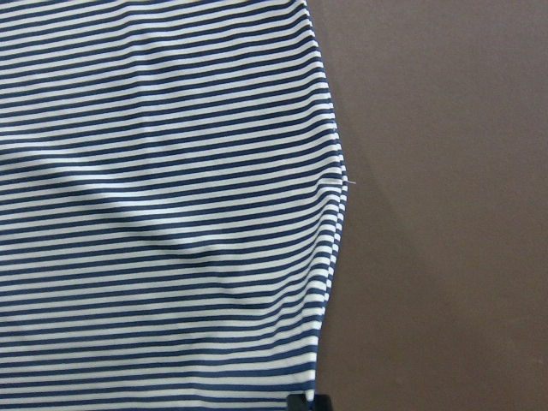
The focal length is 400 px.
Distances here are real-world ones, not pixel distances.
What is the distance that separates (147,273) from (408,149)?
16.9 centimetres

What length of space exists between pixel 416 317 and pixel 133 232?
0.171m

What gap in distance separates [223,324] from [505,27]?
23.4cm

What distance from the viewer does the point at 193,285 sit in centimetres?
23.2

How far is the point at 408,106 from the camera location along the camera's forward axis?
0.750 ft

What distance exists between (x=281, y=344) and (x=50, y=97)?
0.211 metres

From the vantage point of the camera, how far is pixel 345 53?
0.233 metres

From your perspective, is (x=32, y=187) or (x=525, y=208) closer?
(x=525, y=208)

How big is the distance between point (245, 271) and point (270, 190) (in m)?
0.049

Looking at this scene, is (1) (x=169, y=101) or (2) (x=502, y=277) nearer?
(2) (x=502, y=277)

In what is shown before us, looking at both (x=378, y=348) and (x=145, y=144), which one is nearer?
(x=378, y=348)

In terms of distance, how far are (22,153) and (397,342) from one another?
0.828 feet

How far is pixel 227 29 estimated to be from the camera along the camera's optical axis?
0.246 m

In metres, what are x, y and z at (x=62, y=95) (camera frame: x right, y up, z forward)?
(-0.136, 0.070, 0.254)

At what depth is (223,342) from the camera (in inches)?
8.75

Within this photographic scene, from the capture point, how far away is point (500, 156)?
0.222 metres

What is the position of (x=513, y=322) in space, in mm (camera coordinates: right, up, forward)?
(131, -65, 217)

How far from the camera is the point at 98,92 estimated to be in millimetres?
251

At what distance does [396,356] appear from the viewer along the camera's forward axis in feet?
0.729

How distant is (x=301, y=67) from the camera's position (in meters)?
0.236

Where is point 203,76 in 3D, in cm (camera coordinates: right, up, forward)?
(-4.5, 7.9, 24.6)
